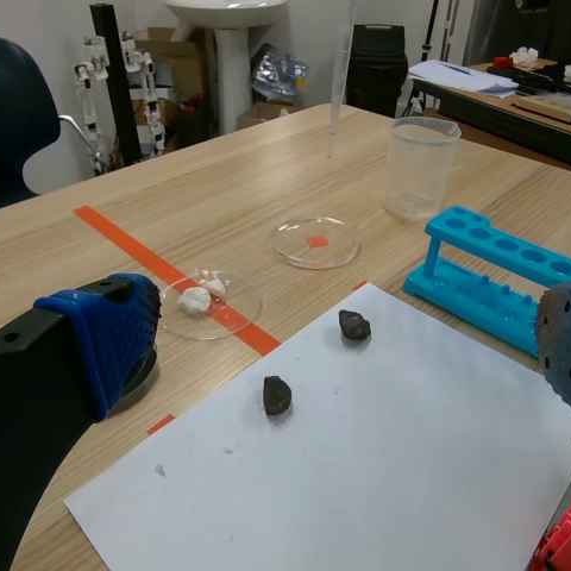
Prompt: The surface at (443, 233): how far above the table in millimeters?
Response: Its height is 71 mm.

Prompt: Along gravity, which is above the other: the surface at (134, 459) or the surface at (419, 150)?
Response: It's the surface at (419, 150).

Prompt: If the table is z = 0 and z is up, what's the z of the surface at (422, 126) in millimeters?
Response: Its height is 84 mm.

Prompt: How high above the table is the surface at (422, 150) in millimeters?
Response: Its height is 83 mm.

